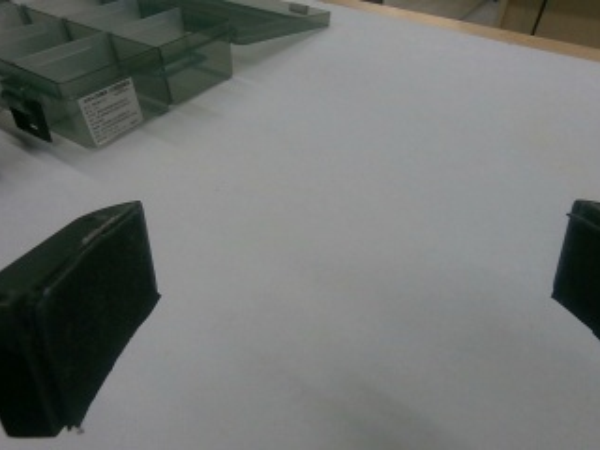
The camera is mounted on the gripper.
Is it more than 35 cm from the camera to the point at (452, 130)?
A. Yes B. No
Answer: B.
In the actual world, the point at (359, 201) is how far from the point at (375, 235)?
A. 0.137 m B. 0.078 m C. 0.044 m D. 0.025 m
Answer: D.
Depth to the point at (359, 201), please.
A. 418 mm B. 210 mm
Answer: B.
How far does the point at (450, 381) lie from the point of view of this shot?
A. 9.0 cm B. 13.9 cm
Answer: B.
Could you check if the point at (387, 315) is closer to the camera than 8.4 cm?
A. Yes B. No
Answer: B.
